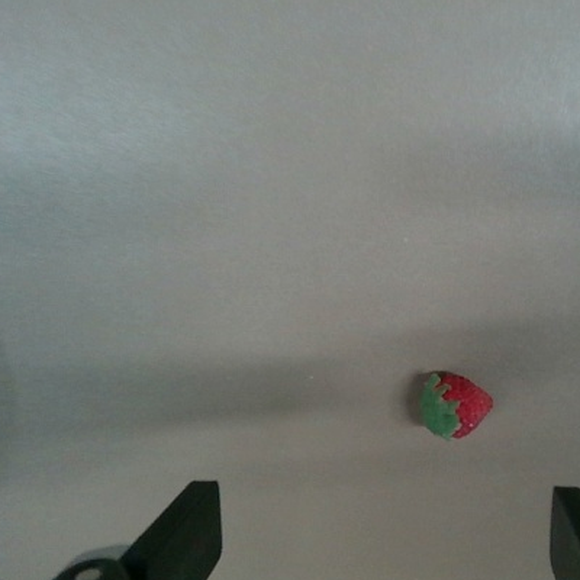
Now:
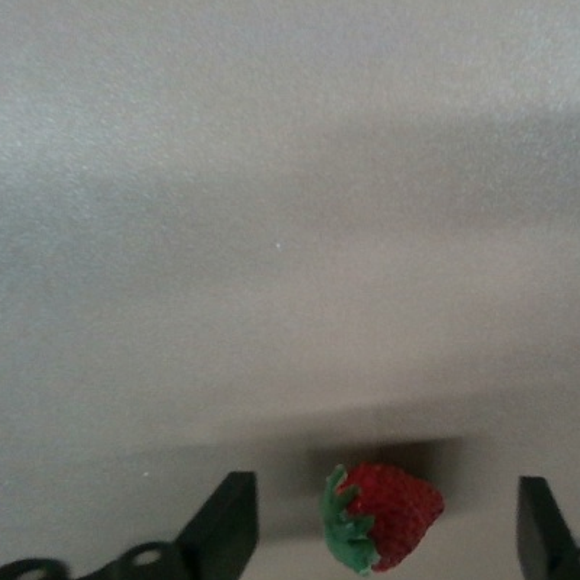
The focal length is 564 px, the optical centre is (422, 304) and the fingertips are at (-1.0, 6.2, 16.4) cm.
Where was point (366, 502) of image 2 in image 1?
[453, 393]
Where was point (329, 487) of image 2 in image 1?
[429, 386]
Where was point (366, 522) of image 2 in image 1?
[454, 404]
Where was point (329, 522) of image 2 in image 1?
[426, 405]
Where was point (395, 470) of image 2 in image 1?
[467, 381]
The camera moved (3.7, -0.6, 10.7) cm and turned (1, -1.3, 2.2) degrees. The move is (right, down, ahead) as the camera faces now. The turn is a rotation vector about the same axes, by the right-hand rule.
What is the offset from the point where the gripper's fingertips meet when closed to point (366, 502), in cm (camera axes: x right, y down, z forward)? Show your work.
Match in image 1: (453, 393)
Lens distortion: small
Without the rotation = (453, 393) rotated by (-1, 1.3, -2.2) degrees = (470, 402)
Parallax in x = 470 - 366 = 104 px
Pixels from centre = 470 - 422 = 48 px
Depth = (focal length * move right - pixels from centre * move ahead) / parallax = (564 * 3.7 - 48 * 10.7) / 104 = (2086.8 - 513.6) / 104 = 1573.2 / 104 = 15.1 cm
Right of the camera = (x - centre x) * depth / focal length = (366 - 422) * 15.1 / 564 = -1.5 cm
Down from the camera = (y - centre y) * depth / focal length = (502 - 304) * 15.1 / 564 = 5.3 cm
From the fingertips = (right, down, depth) - fingertips = (-1.5, 5.3, 15.1) - (-1.0, 6.2, 16.4) = (-0.5, -0.9, -1.3) cm
Between the fingers? yes
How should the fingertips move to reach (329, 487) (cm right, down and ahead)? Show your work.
Match in image 1: (429, 386)
Lens distortion: small
Without the rotation = (429, 386) rotated by (-1, 1.3, -2.2) degrees = (445, 396)
Parallax in x = 445 - 329 = 116 px
Pixels from centre = 445 - 422 = 23 px
Depth = (focal length * move right - pixels from centre * move ahead) / parallax = (564 * 3.7 - 23 * 10.7) / 116 = (2086.8 - 246.1) / 116 = 1840.7 / 116 = 15.9 cm
Right of the camera = (x - centre x) * depth / focal length = (329 - 422) * 15.9 / 564 = -2.6 cm
Down from the camera = (y - centre y) * depth / focal length = (487 - 304) * 15.9 / 564 = 5.2 cm
From the fingertips = (right, down, depth) - fingertips = (-2.6, 5.2, 15.9) - (-1.0, 6.2, 16.4) = (-1.6, -1.0, -0.5) cm
Between the fingers? maybe
